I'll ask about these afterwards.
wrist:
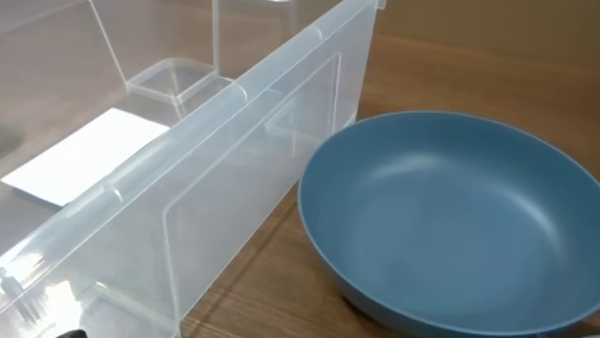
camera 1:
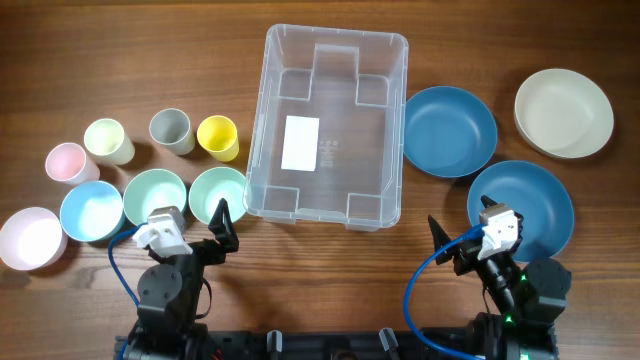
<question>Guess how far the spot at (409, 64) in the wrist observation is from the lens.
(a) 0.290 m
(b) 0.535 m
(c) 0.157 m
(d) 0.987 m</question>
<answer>(b) 0.535 m</answer>
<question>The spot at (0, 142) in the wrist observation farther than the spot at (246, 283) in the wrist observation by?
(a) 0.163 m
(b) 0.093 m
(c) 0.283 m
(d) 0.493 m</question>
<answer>(b) 0.093 m</answer>
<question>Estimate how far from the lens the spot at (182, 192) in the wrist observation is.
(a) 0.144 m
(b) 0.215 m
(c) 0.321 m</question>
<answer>(b) 0.215 m</answer>
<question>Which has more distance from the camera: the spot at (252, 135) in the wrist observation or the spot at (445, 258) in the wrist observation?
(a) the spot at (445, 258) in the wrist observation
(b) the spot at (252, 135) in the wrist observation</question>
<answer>(a) the spot at (445, 258) in the wrist observation</answer>
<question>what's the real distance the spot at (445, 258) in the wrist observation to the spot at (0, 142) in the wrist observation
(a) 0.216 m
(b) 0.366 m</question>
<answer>(b) 0.366 m</answer>
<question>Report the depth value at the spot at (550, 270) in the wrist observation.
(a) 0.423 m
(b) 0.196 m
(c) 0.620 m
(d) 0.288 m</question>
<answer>(d) 0.288 m</answer>
